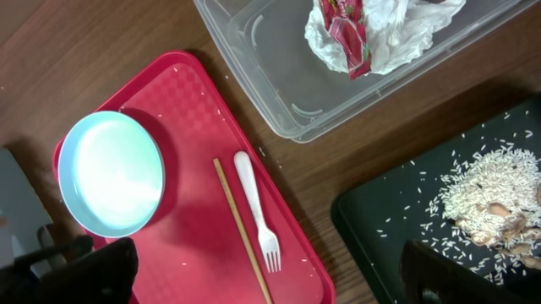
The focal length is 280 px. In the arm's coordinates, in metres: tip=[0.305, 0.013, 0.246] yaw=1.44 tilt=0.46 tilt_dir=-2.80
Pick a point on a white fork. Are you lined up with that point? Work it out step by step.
White fork: pixel (267, 237)
Spot straight below the gripper: (314, 174)
Gap right in the picture ≈ -0.059 m
Gap up in the picture ≈ -0.083 m
Picture right, in the arm's axes = (cos(yaw), sin(yaw)) = (cos(1.44), sin(1.44)) = (0.130, 0.991)
Picture up, in the arm's axes = (-sin(yaw), cos(yaw)) = (-0.991, 0.130)
Move = gap right × picture right + gap up × picture up = -0.059 × (0.130, 0.991) + (-0.083) × (-0.991, 0.130) = (0.075, -0.069) m
Target = tip + move = (0.305, 0.013) + (0.075, -0.069) = (0.380, -0.056) m
Distance to move = √(0.075² + (-0.069)²) = 0.102 m
Lined up (within 0.02 m)? 0.102 ≥ 0.02, so no
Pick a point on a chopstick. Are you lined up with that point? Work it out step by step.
Chopstick: pixel (216, 160)
Spot straight below the gripper: (314, 174)
Gap right in the picture ≈ -0.131 m
Gap up in the picture ≈ 0.015 m
Picture right, in the arm's axes = (cos(yaw), sin(yaw)) = (cos(1.44), sin(1.44)) = (0.130, 0.991)
Picture up, in the arm's axes = (-sin(yaw), cos(yaw)) = (-0.991, 0.130)
Move = gap right × picture right + gap up × picture up = -0.131 × (0.130, 0.991) + 0.015 × (-0.991, 0.130) = (-0.032, -0.128) m
Target = tip + move = (0.305, 0.013) + (-0.032, -0.128) = (0.273, -0.115) m
Distance to move = √((-0.032)² + (-0.128)²) = 0.132 m
Lined up (within 0.02 m)? 0.132 ≥ 0.02, so no
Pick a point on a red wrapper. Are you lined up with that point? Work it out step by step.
Red wrapper: pixel (348, 22)
Spot straight below the gripper: (314, 174)
Gap right in the picture ≈ 0.038 m
Gap up in the picture ≈ 0.168 m
Picture right, in the arm's axes = (cos(yaw), sin(yaw)) = (cos(1.44), sin(1.44)) = (0.130, 0.991)
Picture up, in the arm's axes = (-sin(yaw), cos(yaw)) = (-0.991, 0.130)
Move = gap right × picture right + gap up × picture up = 0.038 × (0.130, 0.991) + 0.168 × (-0.991, 0.130) = (-0.162, 0.059) m
Target = tip + move = (0.305, 0.013) + (-0.162, 0.059) = (0.143, 0.072) m
Distance to move = √((-0.162)² + 0.059²) = 0.172 m
Lined up (within 0.02 m)? 0.172 ≥ 0.02, so no
